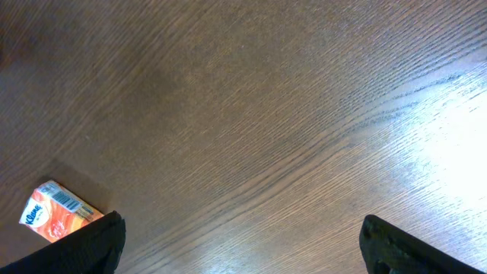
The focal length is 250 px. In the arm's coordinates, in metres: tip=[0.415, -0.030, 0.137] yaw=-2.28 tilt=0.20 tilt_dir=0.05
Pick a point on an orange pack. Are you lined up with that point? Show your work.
Orange pack: pixel (56, 214)
Where the gripper would land: (263, 130)
Error right in the picture ≈ -0.222 m
Error up in the picture ≈ -0.098 m
Picture right, in the arm's axes = (cos(yaw), sin(yaw)) = (cos(-2.28), sin(-2.28)) = (-0.651, -0.759)
Picture up, in the arm's axes = (-sin(yaw), cos(yaw)) = (0.759, -0.651)
Move = error right * picture right + error up * picture up = -0.222 * (-0.651, -0.759) + (-0.098) * (0.759, -0.651) = (0.070, 0.232) m
Target = tip + move = (0.415, -0.030) + (0.070, 0.232) = (0.485, 0.202) m
Distance to move = sqrt(0.070^2 + 0.232^2) = 0.242 m
Lined up (within 0.02 m)? 0.242 >= 0.02, so no
